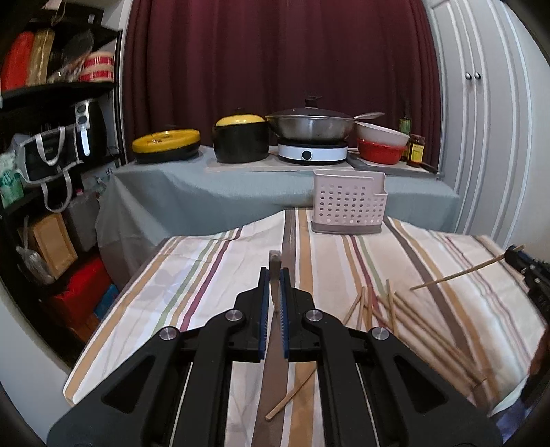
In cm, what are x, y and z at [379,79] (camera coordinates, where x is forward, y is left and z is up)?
(83.8, -56.1, 76.4)

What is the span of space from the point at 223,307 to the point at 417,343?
0.305 meters

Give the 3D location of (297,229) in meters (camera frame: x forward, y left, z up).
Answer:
(0.526, -0.058, -0.018)

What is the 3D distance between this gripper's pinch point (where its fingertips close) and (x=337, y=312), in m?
0.219

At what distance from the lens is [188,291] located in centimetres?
34.2

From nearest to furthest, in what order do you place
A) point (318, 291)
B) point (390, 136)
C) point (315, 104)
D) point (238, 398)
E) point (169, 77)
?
point (238, 398), point (318, 291), point (390, 136), point (315, 104), point (169, 77)

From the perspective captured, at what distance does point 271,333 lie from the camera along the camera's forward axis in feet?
0.880

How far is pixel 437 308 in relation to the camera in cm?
26.5

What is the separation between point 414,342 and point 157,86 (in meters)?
1.438

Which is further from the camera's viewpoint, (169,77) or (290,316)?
(169,77)

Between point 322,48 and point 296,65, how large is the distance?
17.9 centimetres

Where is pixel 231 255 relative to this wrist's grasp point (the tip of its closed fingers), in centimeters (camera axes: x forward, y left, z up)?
(30.9, 9.2, -3.5)

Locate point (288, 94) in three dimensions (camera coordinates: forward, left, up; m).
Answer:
(0.923, -0.073, 0.643)

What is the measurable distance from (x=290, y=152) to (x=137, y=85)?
99.8 cm

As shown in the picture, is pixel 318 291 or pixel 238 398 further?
pixel 318 291

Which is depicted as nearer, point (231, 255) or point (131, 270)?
point (231, 255)

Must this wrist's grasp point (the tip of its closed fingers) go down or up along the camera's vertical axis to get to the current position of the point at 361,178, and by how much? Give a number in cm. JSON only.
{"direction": "up", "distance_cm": 13.4}

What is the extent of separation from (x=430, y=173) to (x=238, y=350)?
864 mm

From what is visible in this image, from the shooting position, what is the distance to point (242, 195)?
2.037ft

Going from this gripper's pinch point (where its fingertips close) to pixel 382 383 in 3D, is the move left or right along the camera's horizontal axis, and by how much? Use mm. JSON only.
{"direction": "right", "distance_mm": 32}

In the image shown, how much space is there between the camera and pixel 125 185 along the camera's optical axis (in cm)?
64.9

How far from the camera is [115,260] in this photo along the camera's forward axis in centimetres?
71.6

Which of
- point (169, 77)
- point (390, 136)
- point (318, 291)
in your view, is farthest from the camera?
point (169, 77)

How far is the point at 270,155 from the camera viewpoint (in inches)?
32.10

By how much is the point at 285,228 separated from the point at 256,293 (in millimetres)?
450

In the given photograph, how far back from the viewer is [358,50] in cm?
76.7

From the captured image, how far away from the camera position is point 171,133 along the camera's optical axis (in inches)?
31.48
